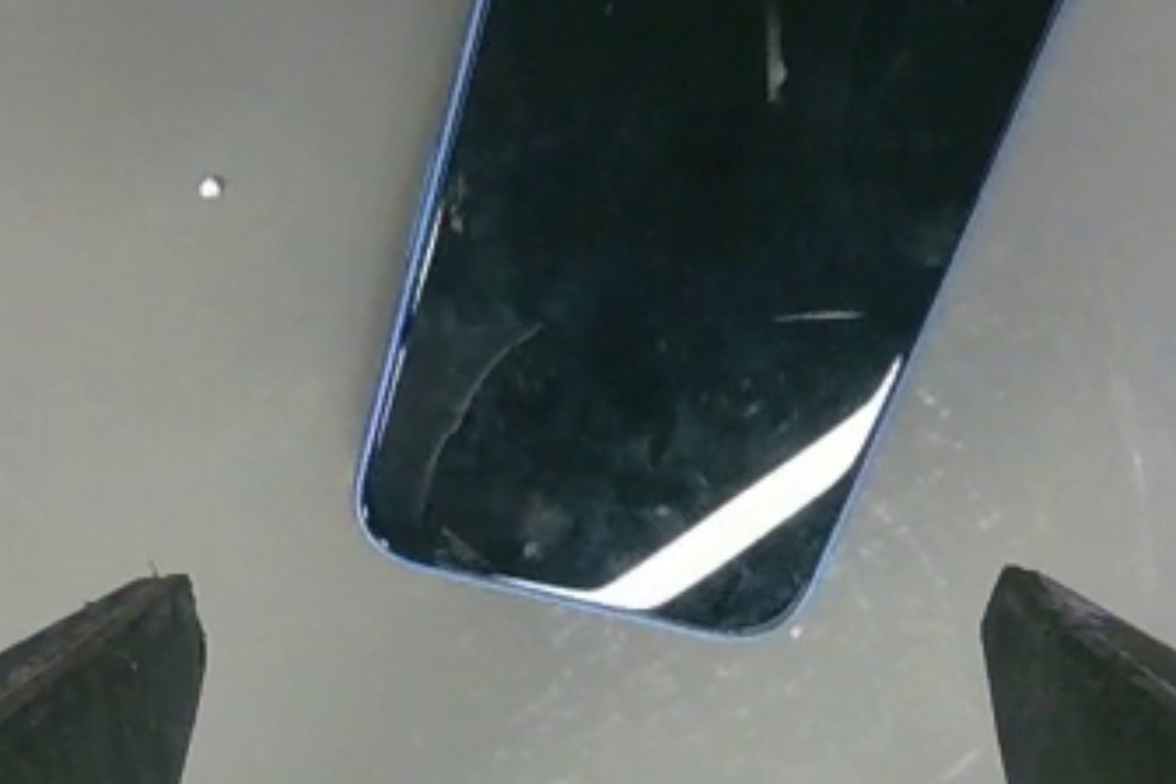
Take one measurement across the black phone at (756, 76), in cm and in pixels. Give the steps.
Actual size ~ 7.0 cm
Opposite edges: (478, 2), (995, 141)
Size in pixels = sqrt((995 - 478)**2 + (141 - 2)**2) = 535 px
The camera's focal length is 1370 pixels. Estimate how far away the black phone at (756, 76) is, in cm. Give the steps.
Depth = focal length * actual size / size in pixels = 1370 * 7.0 / 535 = 17.9 cm
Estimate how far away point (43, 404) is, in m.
0.207
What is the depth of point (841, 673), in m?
0.227
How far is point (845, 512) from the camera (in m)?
0.207
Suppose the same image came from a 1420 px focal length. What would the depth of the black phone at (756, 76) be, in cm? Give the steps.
Depth = focal length * actual size / size in pixels = 1420 * 7.0 / 535 = 18.6 cm
